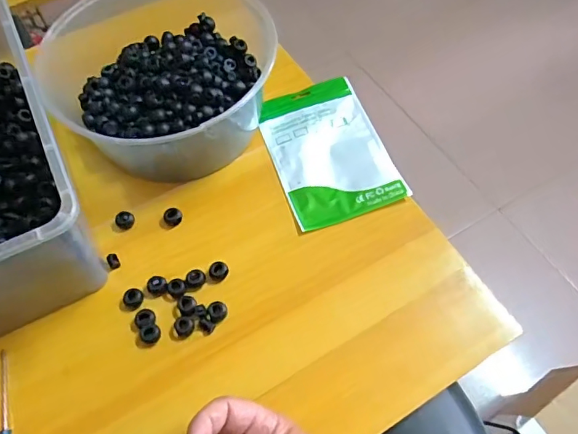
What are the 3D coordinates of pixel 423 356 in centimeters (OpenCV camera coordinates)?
(12.0, 12.5, 42.1)

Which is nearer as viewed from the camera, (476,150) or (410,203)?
(410,203)

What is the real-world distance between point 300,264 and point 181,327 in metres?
0.121

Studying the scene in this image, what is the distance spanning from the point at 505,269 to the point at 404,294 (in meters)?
0.703

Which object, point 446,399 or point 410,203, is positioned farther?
point 410,203

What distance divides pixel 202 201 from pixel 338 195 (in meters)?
0.140

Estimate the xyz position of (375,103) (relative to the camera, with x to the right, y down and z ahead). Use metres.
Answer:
(0.214, -0.281, 1.160)

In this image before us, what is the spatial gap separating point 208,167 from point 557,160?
1.129 meters

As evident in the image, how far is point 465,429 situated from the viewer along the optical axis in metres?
0.417

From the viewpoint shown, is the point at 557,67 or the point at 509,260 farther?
the point at 557,67

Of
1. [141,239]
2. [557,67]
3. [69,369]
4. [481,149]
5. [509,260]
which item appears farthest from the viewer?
[481,149]

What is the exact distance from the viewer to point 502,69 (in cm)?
128.7

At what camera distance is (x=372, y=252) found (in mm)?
453

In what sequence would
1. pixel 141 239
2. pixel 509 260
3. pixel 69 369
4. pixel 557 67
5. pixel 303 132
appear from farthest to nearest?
pixel 557 67 > pixel 509 260 > pixel 303 132 > pixel 141 239 > pixel 69 369

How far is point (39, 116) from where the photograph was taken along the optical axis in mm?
355

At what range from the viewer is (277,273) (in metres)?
0.440

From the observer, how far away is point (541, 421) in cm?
61.3

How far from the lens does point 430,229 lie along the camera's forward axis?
1.504 feet

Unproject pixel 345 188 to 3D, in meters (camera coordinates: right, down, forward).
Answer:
(0.058, -0.029, 0.487)

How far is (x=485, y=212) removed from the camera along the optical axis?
3.368 ft

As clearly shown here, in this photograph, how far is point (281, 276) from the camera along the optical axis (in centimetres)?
43.8

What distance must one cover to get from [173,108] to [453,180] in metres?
0.769

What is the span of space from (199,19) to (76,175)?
21.8 cm
